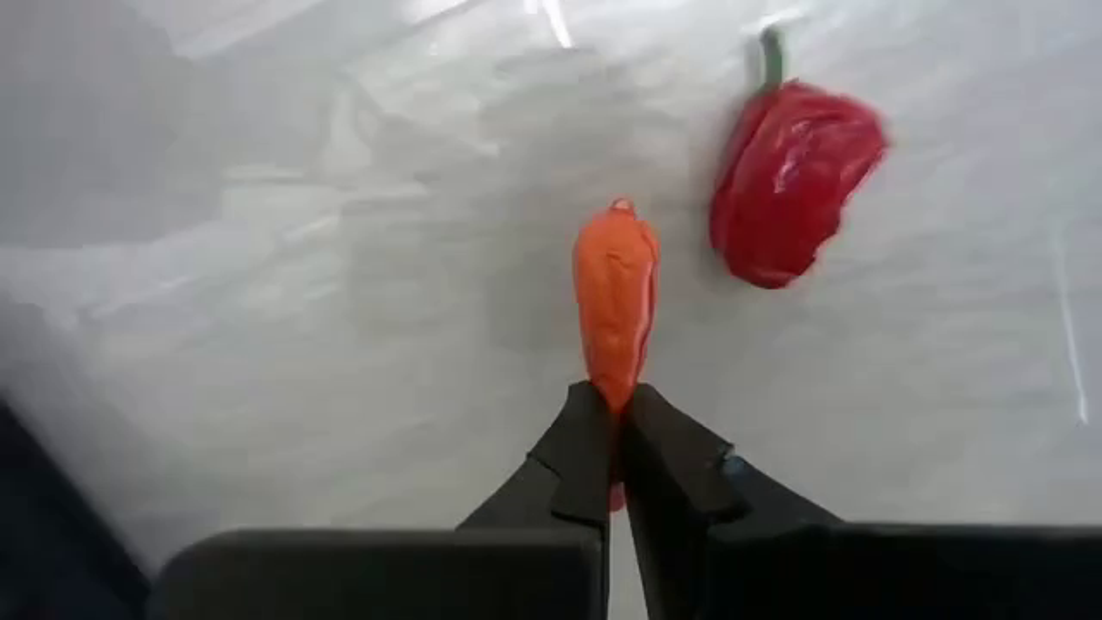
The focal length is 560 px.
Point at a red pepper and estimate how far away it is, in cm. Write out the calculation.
Position in the image: (810, 143)
Opposite edges: (763, 286), (824, 92)
Size in pixels = √((824 - 763)² + (286 - 92)²) = 203 px
Physical size ≈ 3.6 cm
Depth = focal length × physical size / size in pixels = 560 × 3.6 / 203 = 9.9 cm
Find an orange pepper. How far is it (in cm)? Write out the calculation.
Position in the image: (617, 240)
Opposite edges: (579, 308), (653, 308)
Size in pixels = 653 - 579 = 74 px
Physical size ≈ 1.3 cm
Depth = focal length × physical size / size in pixels = 560 × 1.3 / 74 = 9.8 cm
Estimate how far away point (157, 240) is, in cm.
12.3
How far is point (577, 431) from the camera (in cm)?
8.1
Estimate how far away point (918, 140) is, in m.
0.12
